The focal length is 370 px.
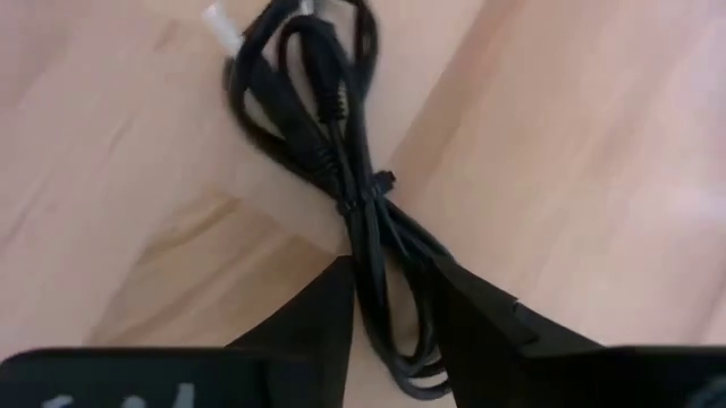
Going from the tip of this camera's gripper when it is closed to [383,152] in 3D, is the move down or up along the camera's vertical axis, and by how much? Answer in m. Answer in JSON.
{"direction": "up", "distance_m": 0.035}

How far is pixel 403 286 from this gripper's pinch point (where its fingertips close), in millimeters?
9

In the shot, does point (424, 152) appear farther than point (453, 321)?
Yes

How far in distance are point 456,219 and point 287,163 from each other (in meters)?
0.057

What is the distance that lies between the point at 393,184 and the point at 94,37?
0.307 ft

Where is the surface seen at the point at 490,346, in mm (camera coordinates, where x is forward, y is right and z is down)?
(68, 23, 26)

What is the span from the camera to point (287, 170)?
0.363 feet

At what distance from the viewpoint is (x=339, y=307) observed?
0.074 meters

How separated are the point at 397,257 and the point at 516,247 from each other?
4.4 centimetres

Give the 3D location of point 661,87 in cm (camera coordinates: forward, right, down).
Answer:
(14.0, 11.4, -4.5)

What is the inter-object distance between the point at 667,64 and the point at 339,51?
0.129 meters

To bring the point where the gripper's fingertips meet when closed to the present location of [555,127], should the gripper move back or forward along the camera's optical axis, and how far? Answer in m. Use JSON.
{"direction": "forward", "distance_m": 0.021}

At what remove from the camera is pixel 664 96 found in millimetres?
140

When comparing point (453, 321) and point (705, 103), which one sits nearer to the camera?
point (453, 321)

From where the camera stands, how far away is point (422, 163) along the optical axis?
11.9cm

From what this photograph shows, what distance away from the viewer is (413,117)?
11.9 centimetres

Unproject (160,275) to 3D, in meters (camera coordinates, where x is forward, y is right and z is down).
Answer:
(0.103, -0.057, 0.020)

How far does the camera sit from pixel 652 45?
0.139 metres

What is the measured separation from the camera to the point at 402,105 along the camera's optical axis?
0.118 metres

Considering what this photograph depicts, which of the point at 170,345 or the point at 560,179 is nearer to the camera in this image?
the point at 170,345

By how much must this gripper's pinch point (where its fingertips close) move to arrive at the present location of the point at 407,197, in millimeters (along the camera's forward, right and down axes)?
(9, 3, -21)

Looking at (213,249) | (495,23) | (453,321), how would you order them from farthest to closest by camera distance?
(495,23), (213,249), (453,321)

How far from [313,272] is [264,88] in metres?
0.055

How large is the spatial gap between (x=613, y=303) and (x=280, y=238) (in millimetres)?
121

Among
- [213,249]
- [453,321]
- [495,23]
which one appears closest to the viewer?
[453,321]

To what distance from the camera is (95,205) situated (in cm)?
10.0

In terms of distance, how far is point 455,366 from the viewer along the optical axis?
85mm
